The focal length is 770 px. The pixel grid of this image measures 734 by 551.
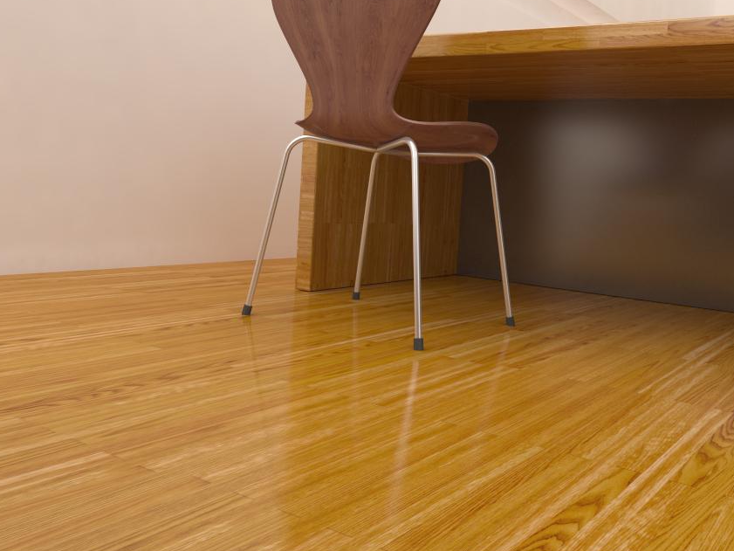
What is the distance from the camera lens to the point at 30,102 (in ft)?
6.21

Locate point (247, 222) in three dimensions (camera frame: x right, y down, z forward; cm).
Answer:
(-39, -17, 253)

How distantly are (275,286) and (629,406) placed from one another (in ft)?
3.67

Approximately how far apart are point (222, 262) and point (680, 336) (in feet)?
4.62

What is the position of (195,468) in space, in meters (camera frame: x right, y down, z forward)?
(-0.16, 0.18, 0.74)

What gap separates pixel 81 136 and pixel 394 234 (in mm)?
862

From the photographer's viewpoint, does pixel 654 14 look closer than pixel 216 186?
No

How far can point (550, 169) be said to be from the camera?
2283mm

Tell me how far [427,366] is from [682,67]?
887 millimetres

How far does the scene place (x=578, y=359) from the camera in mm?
1317

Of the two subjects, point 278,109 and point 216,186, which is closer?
point 216,186

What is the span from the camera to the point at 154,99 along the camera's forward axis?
2.18 m

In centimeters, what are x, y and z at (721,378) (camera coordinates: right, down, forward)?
(57, 17, 123)

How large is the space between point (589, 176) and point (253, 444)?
5.44 ft

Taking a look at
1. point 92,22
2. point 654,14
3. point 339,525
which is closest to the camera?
point 339,525

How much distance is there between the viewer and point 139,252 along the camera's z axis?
7.23 ft

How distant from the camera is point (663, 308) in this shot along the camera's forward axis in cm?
200

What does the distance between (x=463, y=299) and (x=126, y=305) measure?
0.82m

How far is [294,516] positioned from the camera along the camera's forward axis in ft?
2.11

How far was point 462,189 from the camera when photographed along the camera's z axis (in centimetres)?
246

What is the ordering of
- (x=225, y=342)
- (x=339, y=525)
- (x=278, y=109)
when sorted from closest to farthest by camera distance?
(x=339, y=525) < (x=225, y=342) < (x=278, y=109)

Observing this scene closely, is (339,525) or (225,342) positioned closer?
(339,525)

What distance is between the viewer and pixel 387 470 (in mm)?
758
